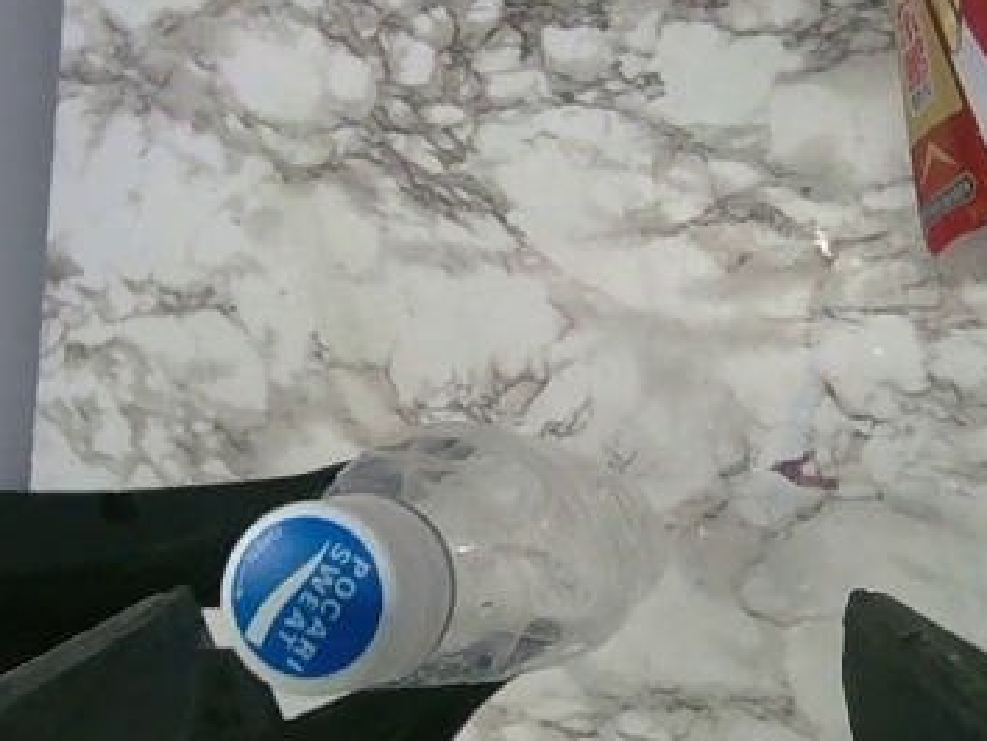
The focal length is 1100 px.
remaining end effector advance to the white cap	1 cm.
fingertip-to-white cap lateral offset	Left by 3 cm.
